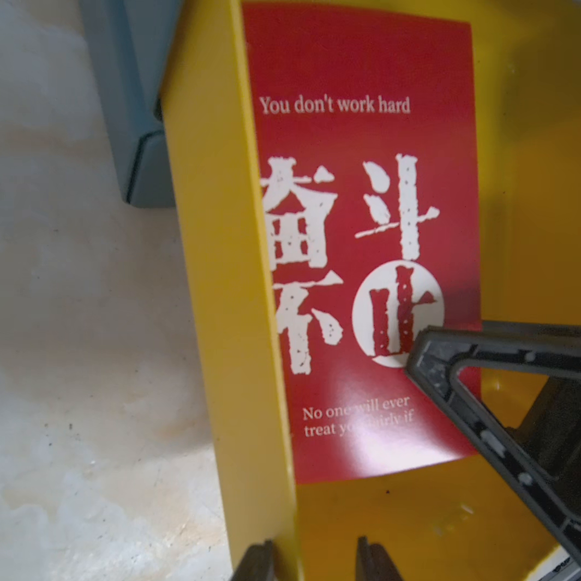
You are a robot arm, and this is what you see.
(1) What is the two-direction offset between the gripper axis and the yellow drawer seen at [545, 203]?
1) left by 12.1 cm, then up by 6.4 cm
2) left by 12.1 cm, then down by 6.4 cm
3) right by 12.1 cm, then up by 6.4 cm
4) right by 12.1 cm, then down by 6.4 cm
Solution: 3)
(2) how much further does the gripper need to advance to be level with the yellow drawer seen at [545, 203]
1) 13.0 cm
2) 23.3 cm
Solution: 1)
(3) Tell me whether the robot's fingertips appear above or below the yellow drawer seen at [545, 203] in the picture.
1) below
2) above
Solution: 1)
